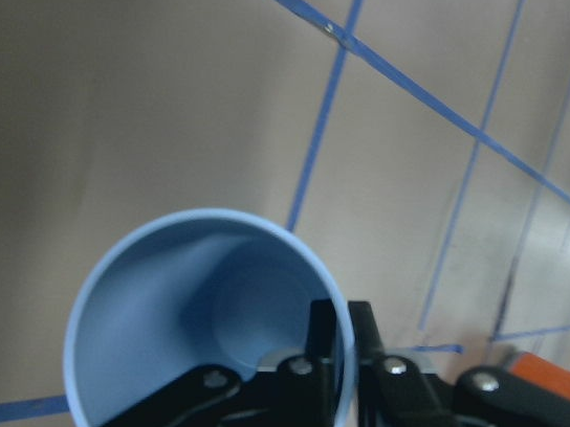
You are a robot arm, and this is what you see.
Prompt: Tell me the distance between the surface at 511,3 and the surface at 409,424.
[A] 0.13 m [B] 0.07 m [C] 0.25 m [D] 0.48 m
Response: [D] 0.48 m

Prompt: What's the distance to the surface at 409,424 from the camera position?
[A] 0.05 m [B] 0.09 m
Response: [B] 0.09 m

Prompt: Distance of the surface at 506,265 from the lens?
[A] 0.66 m [B] 2.89 m [C] 1.77 m [D] 1.08 m
Response: [A] 0.66 m

